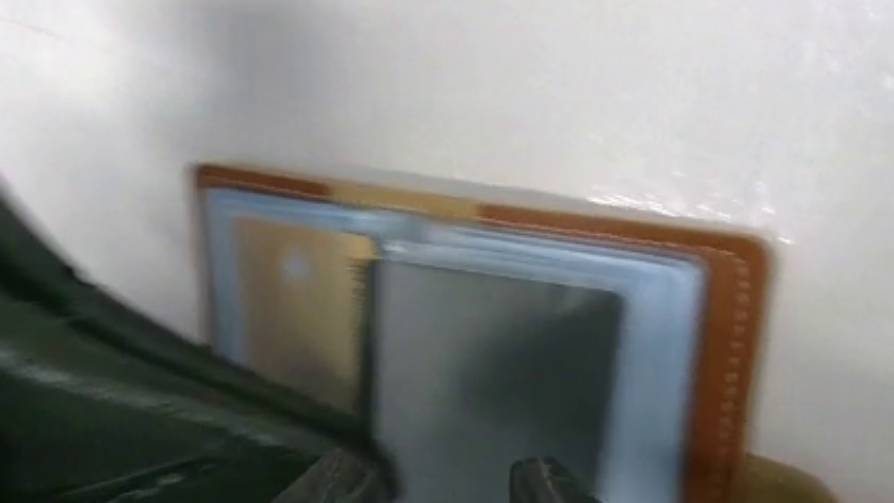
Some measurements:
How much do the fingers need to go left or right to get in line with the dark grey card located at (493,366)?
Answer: right by 0.4 inches
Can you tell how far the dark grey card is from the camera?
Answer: approximately 6.6 inches
